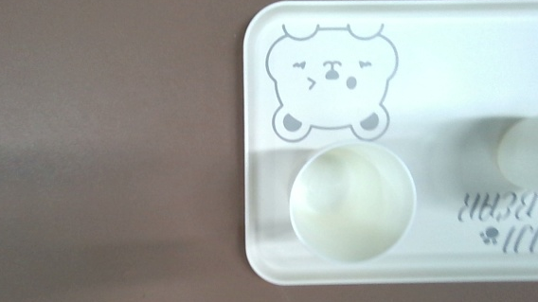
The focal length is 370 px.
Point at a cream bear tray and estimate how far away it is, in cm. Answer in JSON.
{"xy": [431, 78], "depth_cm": 29.0}
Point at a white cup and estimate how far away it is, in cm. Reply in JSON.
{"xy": [353, 191], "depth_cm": 30.3}
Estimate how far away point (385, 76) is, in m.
0.29
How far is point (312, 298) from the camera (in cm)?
32.0
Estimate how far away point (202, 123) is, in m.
0.30
